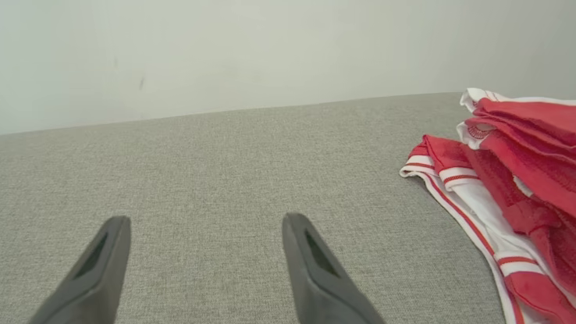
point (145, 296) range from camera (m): 0.201
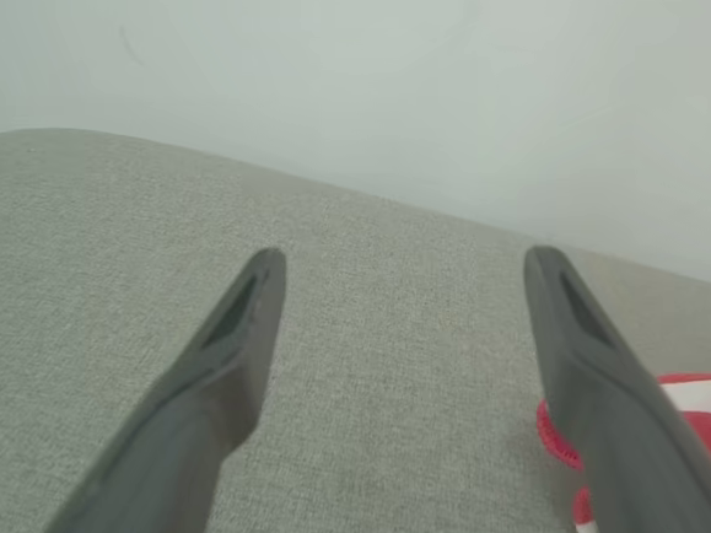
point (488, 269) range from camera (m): 0.382
